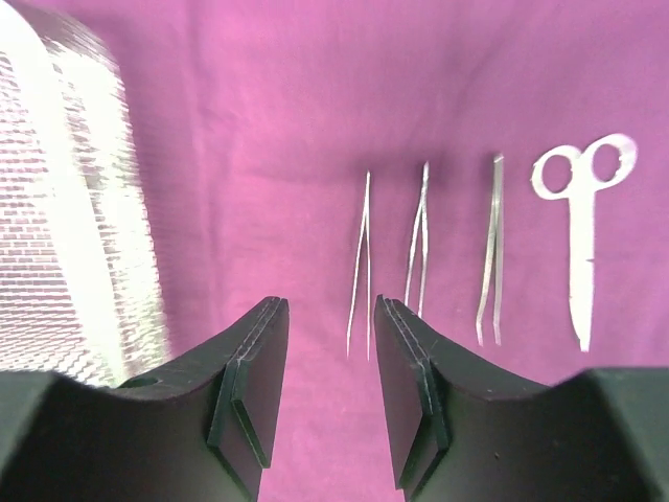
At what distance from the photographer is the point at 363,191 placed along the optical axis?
0.230m

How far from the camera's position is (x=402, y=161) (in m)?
0.224

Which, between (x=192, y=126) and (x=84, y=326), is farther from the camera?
(x=192, y=126)

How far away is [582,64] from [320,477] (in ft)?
1.061

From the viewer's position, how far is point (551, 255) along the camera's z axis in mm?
245

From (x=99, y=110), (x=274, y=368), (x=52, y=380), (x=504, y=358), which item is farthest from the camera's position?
(x=504, y=358)

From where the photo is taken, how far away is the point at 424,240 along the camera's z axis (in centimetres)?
24.1

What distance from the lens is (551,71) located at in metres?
0.205

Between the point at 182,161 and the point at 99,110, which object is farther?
the point at 182,161

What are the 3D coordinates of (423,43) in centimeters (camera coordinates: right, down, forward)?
(4.5, -10.1, 20.1)

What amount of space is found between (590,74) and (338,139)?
0.432 ft

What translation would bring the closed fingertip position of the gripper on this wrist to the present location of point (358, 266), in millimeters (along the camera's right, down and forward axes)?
(18, -9, 98)

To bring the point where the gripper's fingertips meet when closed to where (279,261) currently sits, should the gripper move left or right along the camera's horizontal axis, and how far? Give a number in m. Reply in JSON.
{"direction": "left", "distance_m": 0.029}

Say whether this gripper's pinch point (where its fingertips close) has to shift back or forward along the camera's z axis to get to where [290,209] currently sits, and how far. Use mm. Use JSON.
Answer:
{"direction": "forward", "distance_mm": 86}

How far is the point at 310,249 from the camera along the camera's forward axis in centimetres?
24.4

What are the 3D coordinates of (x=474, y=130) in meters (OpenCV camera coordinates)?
(0.075, -0.063, 0.217)

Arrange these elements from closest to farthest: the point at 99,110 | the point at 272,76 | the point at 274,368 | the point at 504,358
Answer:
the point at 274,368, the point at 99,110, the point at 272,76, the point at 504,358

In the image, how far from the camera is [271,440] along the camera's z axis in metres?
0.121

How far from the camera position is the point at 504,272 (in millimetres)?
249

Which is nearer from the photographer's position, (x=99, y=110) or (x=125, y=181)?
(x=99, y=110)

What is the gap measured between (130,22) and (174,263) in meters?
0.129

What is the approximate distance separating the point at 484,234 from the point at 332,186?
0.093 m

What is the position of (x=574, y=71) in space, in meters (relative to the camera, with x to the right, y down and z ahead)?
(0.122, -0.090, 0.205)

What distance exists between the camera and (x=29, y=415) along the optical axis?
0.102 feet

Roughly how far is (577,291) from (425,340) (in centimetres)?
20.3

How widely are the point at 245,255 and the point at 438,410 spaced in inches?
7.56

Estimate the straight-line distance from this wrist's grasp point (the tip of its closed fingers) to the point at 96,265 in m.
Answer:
0.103
